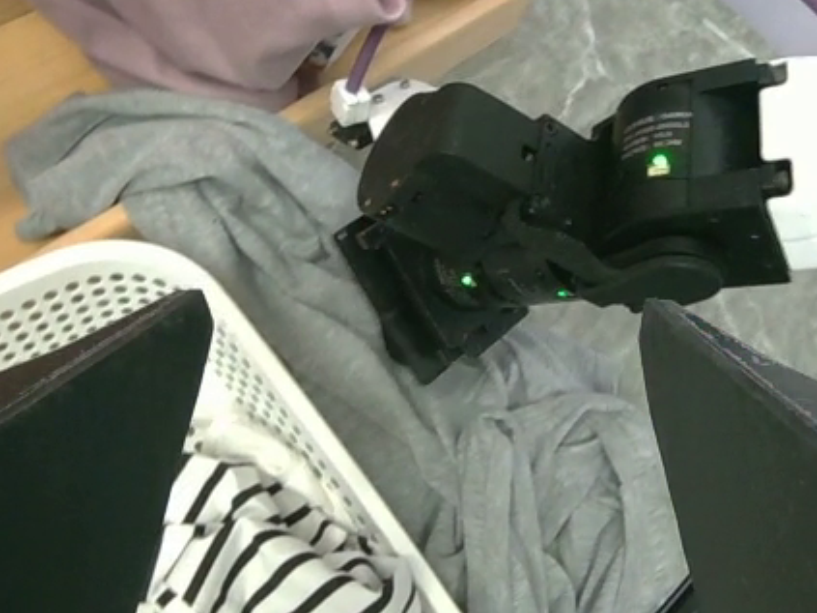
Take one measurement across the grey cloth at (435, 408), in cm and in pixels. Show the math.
Actual size ≈ 47.9 cm
Edge pixels: (92, 97), (655, 607)
Size in pixels = √((655 - 92)² + (607 - 97)²) = 760 px
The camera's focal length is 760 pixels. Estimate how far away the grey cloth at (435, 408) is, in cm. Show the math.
Depth = focal length · actual size / size in pixels = 760 · 47.9 / 760 = 47.9 cm
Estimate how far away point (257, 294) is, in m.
0.48
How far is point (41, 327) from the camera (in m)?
0.43
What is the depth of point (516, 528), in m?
0.44
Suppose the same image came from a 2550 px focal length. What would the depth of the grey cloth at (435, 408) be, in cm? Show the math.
Depth = focal length · actual size / size in pixels = 2550 · 47.9 / 760 = 160.7 cm
